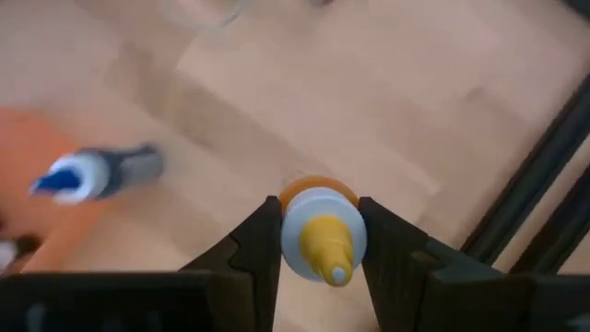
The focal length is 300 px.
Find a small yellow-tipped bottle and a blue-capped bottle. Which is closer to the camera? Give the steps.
Small yellow-tipped bottle: at (324, 231), depth ≈ 8.1 cm
Blue-capped bottle: at (90, 173), depth ≈ 17.6 cm
Compare the depths: 8.1 < 17.6
Answer: small yellow-tipped bottle
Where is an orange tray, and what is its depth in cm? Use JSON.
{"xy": [33, 144], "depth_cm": 26.3}
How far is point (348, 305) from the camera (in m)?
0.29
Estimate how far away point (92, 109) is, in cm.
26.2
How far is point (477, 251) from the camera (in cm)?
28.1
